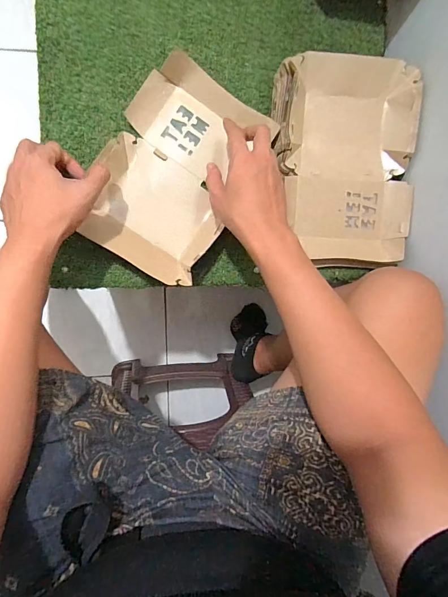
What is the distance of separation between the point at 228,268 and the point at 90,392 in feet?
0.845

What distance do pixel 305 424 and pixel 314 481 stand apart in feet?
0.197

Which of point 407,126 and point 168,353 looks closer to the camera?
point 407,126

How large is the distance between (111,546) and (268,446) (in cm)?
19.6

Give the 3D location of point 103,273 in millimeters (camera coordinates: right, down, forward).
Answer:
(-175, -37, 517)

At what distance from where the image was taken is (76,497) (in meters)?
0.372

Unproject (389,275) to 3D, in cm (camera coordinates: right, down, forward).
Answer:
(20.4, -2.8, 43.6)

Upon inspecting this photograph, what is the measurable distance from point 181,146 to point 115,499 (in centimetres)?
46.5

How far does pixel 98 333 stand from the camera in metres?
0.976

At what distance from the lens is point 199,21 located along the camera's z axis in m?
0.520

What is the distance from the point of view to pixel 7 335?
334 millimetres

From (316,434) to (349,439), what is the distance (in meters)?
0.062

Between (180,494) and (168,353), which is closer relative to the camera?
(180,494)

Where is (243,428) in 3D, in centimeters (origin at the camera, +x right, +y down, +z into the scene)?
(2.6, 17.2, 46.8)

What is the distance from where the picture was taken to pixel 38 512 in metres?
0.350

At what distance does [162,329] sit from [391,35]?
77.3 cm

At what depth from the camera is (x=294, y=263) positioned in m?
0.391

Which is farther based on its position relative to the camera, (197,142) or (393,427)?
(197,142)

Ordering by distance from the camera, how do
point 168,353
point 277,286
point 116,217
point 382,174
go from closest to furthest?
point 277,286, point 116,217, point 382,174, point 168,353

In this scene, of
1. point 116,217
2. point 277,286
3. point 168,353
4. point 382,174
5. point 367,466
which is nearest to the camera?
point 367,466

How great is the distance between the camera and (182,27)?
51.7 centimetres

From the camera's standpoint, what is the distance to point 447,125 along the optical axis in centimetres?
49.7

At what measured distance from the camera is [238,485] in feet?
1.411
